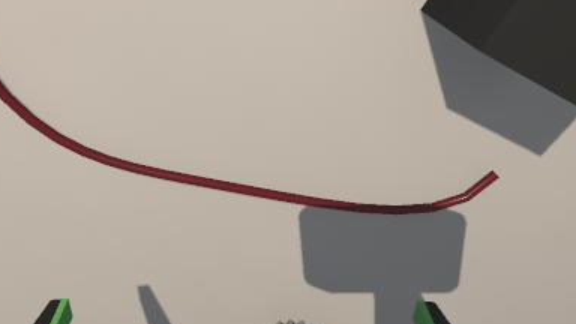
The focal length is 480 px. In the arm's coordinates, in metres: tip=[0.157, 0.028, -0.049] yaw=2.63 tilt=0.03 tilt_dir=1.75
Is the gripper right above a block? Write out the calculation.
Block: at (545, 2)
Where the gripper would land: (240, 215)
Error right in the image ≈ 0.059 m
Error up in the image ≈ 0.078 m
Image right, in the arm's axes = (cos(yaw), sin(yaw)) = (cos(2.63), sin(2.63)) = (-0.872, 0.490)
Image up, in the arm's axes = (-sin(yaw), cos(yaw)) = (-0.490, -0.872)
Move = error right * image right + error up * image up = 0.059 * (-0.872, 0.490) + 0.078 * (-0.490, -0.872) = (-0.090, -0.039) m
New position = tip + move = (0.157, 0.028) + (-0.090, -0.039) = (0.067, -0.011) m
Distance to move = sqrt((-0.090)^2 + (-0.039)^2) = 0.098 m
Lined up (within 0.02 m)? 0.098 >= 0.02, so no
